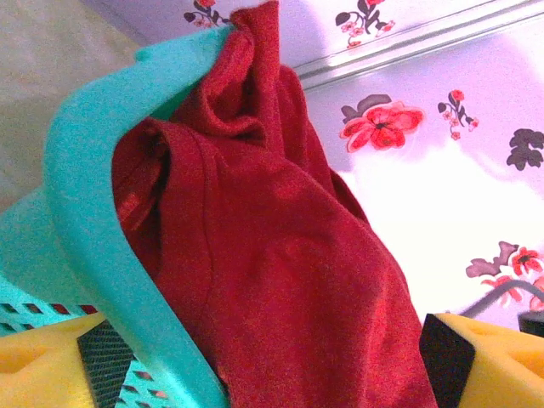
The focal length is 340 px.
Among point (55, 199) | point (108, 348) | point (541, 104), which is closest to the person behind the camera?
point (55, 199)

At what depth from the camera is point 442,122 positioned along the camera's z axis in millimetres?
468

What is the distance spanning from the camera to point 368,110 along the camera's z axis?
0.493 meters

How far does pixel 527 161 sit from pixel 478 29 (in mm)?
191

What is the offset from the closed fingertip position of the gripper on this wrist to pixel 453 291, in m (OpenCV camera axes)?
(0.249, 0.092, 0.362)

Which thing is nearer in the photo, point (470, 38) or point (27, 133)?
point (27, 133)

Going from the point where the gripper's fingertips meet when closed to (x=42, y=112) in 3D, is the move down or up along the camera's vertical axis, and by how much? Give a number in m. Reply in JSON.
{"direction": "up", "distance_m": 0.081}

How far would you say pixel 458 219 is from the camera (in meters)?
0.460

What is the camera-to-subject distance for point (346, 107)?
19.70 inches

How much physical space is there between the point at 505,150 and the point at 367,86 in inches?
8.17

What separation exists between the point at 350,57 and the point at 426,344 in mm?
461

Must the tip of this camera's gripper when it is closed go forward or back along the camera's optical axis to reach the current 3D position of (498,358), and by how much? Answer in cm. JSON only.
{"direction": "back", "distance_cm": 2.9}

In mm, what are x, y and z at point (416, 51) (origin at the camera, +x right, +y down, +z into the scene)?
(206, -217, 471)

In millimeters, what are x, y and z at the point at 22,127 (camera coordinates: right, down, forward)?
(-129, -40, 171)

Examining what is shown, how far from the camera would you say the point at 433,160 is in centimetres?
47.0

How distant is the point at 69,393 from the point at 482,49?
57.2 cm

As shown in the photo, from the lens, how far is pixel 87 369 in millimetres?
77

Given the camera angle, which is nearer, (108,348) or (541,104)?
(108,348)

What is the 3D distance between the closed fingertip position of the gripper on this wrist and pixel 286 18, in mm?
370

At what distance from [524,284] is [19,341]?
1.773 feet

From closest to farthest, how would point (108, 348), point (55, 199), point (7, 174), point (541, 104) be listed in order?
point (55, 199) < point (108, 348) < point (7, 174) < point (541, 104)

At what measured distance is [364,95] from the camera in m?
0.494

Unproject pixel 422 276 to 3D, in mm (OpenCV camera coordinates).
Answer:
(212, 103, 467)

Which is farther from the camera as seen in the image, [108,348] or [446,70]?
[446,70]

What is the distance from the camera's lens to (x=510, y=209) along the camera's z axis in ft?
1.460

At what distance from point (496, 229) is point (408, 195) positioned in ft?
0.401

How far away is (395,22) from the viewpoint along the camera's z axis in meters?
0.435
